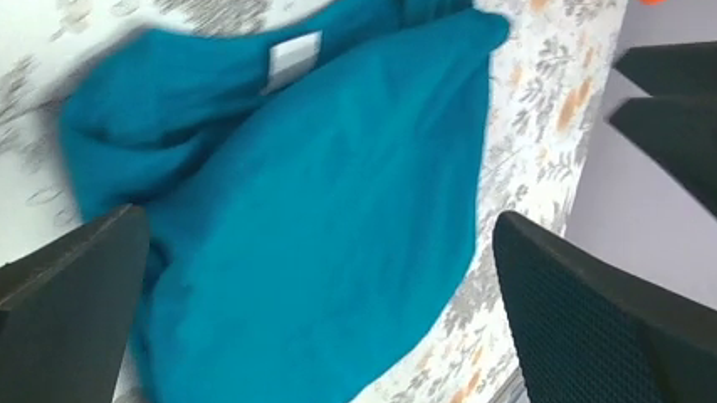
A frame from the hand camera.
**State the lateral offset of the white label with respect to the gripper tips. Tell me briefly.**
Something like 1 cm left.

**How far is the blue fabric at [309, 207] beyond where the jaws currently end, along the gripper axis? Tell me briefly.**
7 cm more.

**By how much should the gripper move forward to bring its tips level with the white label? Tell me briefly.**
Approx. 12 cm.

